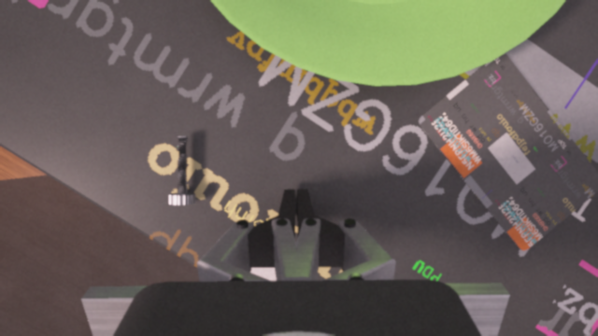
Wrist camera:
1. i need the depth for the bolt at [182, 177]
(in cm) Roughly is fine. Just the number.
17
2. Is the card at [511, 151] further back in the scene than the surface at [24, 255]? Return a boolean.
False
3. Would the surface at [57, 202] be more than 50 cm from the camera in this shot? Return a boolean.
True
4. So how far away from us is the surface at [167, 51] in this picture, in cm? Roughly is fine. Just the number.
17
5. Any idea how far the card at [511, 151] is from the bolt at [182, 177], in cm? Roughly is fine. Just the number.
16
6. What depth does the camera see the surface at [285, 2] at, in cm? Roughly is fine. Just the number.
16
